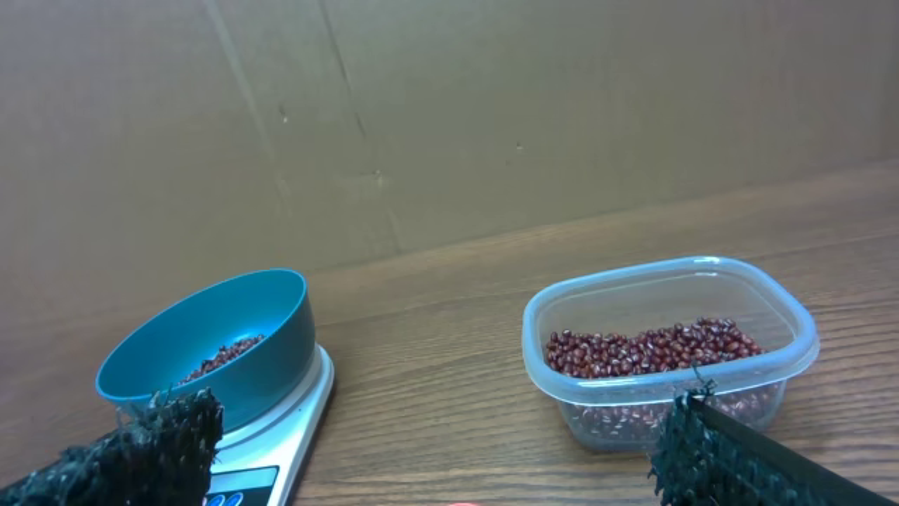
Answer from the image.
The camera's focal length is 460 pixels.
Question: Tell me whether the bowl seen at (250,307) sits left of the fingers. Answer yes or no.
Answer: yes

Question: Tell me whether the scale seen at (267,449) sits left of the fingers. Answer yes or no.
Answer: yes

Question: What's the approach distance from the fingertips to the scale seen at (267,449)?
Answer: 174 millimeters or so.

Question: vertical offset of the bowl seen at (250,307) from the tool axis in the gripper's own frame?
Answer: Go 165 millimeters down.

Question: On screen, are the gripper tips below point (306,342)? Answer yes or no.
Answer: Yes.

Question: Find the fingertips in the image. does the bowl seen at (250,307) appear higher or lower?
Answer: In the image, the bowl seen at (250,307) appears higher than the fingertips.

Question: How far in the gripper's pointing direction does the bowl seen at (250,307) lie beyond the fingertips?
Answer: Approx. 312 millimeters.

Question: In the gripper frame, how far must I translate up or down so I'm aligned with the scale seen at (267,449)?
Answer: It's 204 millimeters down in the gripper's frame.

